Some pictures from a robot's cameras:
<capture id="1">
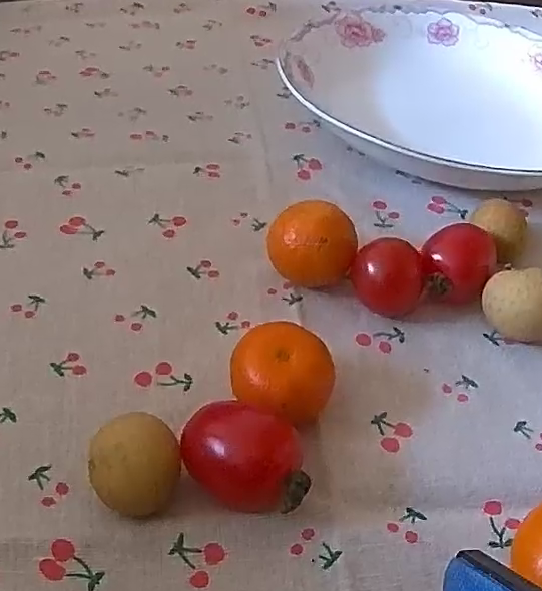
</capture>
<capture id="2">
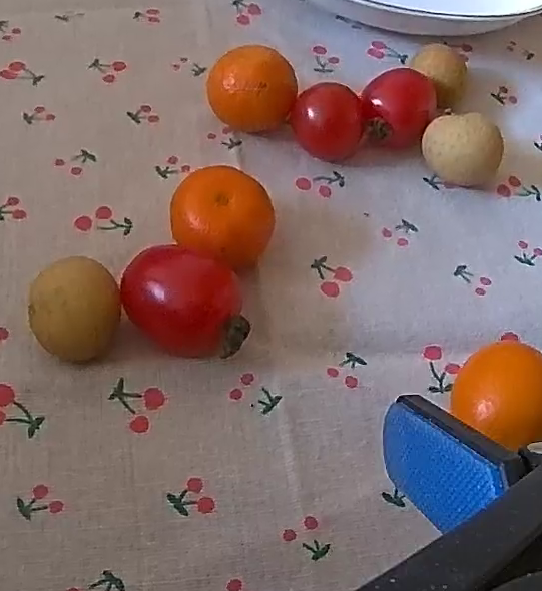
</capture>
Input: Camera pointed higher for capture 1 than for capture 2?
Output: Yes.
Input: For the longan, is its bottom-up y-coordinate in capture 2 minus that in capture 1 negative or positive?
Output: Positive.
